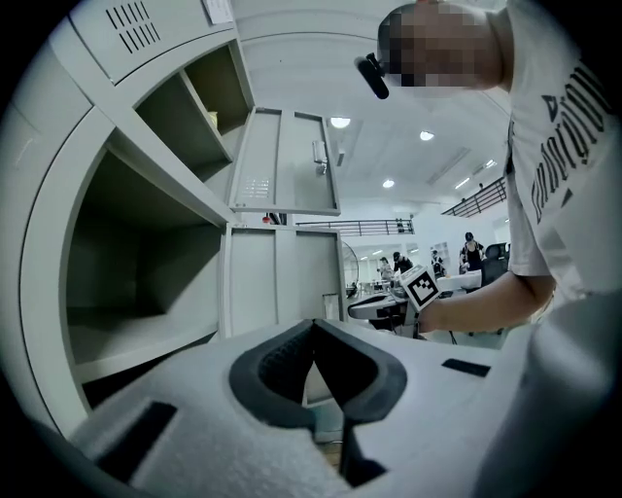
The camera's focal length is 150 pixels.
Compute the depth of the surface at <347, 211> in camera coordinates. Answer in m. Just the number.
6.479
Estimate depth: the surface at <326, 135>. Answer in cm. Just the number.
42.1
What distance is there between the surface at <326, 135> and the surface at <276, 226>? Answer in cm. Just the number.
36.6
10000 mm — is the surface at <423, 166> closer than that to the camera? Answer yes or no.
Yes.
